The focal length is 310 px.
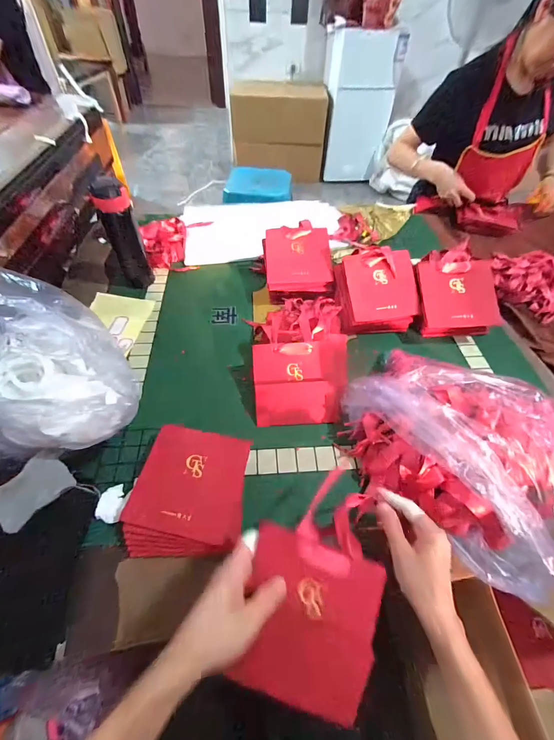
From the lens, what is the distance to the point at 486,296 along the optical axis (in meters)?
0.601

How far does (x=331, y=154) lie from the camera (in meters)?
2.015

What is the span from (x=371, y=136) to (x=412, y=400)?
2.137m

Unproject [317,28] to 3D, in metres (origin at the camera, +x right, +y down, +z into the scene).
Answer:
(0.224, -1.877, 1.729)

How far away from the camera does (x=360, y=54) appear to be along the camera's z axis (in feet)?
5.385

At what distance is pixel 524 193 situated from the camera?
1.026 meters

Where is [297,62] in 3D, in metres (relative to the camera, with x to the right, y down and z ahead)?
(0.120, -1.812, 1.855)

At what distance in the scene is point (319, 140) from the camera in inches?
80.56

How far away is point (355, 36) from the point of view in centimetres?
158.1

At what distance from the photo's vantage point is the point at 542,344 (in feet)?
2.104

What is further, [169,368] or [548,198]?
[548,198]

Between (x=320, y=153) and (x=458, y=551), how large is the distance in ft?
7.707

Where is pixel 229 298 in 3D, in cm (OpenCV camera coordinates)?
(-10.7, -16.1, 71.2)

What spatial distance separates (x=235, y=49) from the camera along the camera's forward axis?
1839mm

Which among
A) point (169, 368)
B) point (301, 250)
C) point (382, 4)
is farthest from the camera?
point (382, 4)

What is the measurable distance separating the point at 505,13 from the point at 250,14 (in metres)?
1.249

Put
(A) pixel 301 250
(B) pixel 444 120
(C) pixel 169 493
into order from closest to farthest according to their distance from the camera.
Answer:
(C) pixel 169 493 < (A) pixel 301 250 < (B) pixel 444 120

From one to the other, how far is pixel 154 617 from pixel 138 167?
2538 mm

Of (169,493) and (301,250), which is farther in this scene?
(301,250)

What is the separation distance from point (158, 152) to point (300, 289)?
7.702ft

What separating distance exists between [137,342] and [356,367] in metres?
0.434

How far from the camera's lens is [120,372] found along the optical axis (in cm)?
44.7

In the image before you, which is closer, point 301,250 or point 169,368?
point 169,368
